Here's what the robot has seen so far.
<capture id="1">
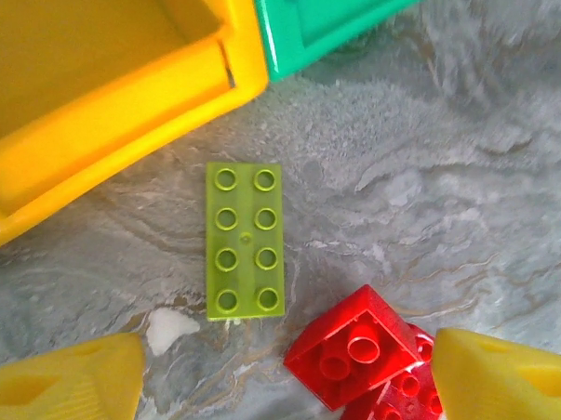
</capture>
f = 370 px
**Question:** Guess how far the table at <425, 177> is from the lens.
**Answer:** I'd estimate 19.5 cm.

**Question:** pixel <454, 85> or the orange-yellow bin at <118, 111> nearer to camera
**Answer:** The orange-yellow bin at <118, 111> is closer.

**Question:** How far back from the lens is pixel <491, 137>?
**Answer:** Close to 20.9 cm.

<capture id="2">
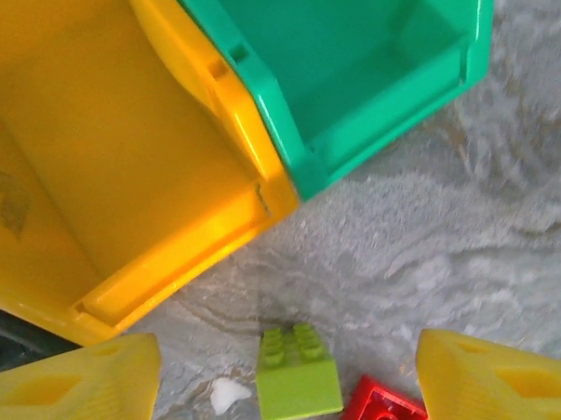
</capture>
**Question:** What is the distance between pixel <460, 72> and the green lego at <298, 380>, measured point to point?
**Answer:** Roughly 16.5 cm.

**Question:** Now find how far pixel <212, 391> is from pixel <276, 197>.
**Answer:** 11.5 cm or so.

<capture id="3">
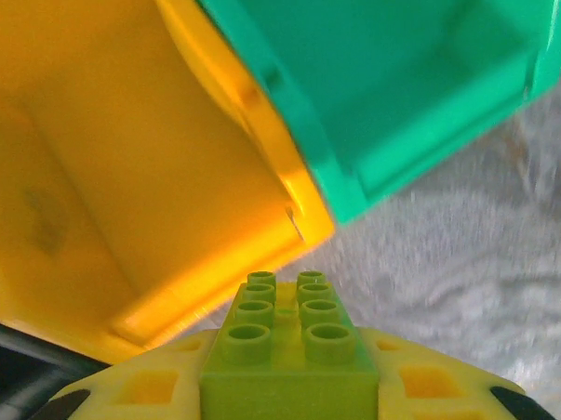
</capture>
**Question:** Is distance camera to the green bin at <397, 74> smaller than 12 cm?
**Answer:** No.

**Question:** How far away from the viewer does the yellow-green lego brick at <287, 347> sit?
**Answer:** 6.7 cm.

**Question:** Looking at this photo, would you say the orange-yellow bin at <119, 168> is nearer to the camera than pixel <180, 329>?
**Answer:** No.

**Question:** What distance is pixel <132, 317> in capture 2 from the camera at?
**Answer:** I'd say 16.9 cm.

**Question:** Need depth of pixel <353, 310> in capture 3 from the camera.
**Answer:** Estimated at 19.5 cm.

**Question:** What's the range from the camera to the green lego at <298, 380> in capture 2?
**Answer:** Roughly 13.3 cm from the viewpoint.

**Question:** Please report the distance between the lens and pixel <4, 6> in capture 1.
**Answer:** About 15.4 cm from the camera.

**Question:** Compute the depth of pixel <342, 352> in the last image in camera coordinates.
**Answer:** I'd say 6.0 cm.

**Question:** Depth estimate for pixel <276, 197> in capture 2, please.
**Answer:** Pixel <276, 197> in capture 2 sits about 16.8 cm away.

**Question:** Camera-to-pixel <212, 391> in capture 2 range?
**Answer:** I'd say 19.8 cm.

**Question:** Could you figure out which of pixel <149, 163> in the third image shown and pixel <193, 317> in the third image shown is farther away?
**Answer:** Pixel <149, 163> in the third image shown is further.

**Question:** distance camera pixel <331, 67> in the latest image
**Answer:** Roughly 20.1 cm.

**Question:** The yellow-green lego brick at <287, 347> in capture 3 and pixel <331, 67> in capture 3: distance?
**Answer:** Close to 17.1 cm.

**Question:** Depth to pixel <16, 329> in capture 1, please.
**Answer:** Looks like 14.2 cm.

